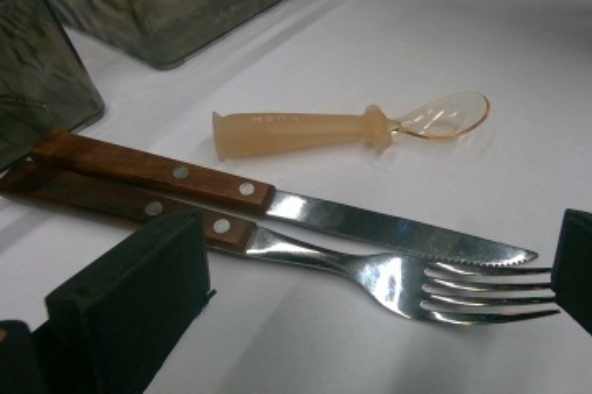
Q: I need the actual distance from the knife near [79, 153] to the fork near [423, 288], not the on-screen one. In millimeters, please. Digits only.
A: 143
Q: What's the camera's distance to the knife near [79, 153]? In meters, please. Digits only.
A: 0.140
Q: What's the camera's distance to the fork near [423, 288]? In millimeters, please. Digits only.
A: 127
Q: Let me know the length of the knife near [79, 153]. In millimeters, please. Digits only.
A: 192
